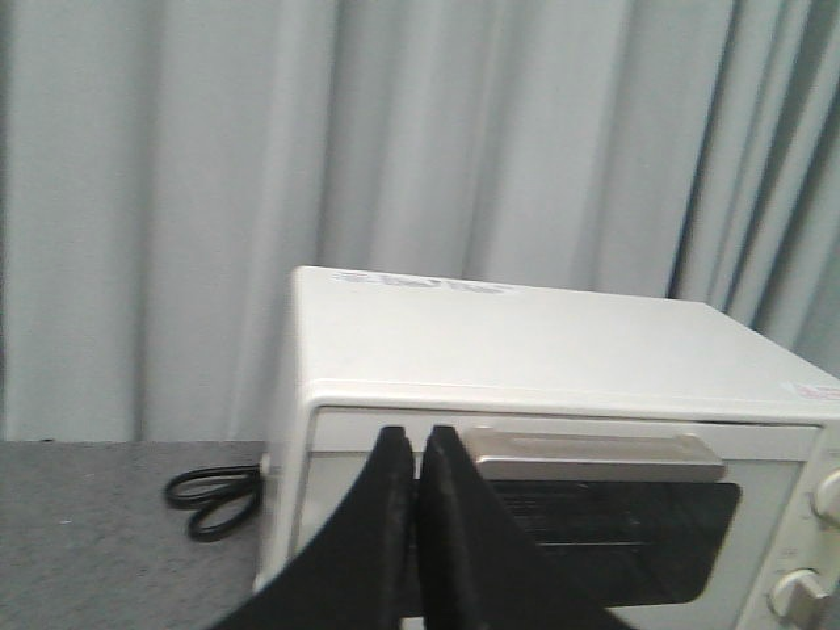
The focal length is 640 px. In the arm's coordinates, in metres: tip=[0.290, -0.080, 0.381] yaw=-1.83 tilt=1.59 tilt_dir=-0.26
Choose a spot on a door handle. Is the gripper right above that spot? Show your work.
Door handle: pixel (596, 454)
Spot straight below the gripper: below the picture
Gap right in the picture: about 0.109 m
Gap up in the picture: about 0.175 m
Picture right, in the arm's axes = (cos(yaw), sin(yaw)) = (cos(-1.83), sin(-1.83)) = (-0.256, -0.967)
Picture up, in the arm's axes = (-sin(yaw), cos(yaw)) = (0.967, -0.256)
Move = gap right * picture right + gap up * picture up = 0.109 * (-0.256, -0.967) + 0.175 * (0.967, -0.256) = (0.141, -0.150) m
New position = tip + move = (0.290, -0.080) + (0.141, -0.150) = (0.431, -0.230) m
Length of the move = sqrt(0.141^2 + (-0.150)^2) = 0.206 m
Lined up (within 0.02 m)? 0.206 >= 0.02, so no
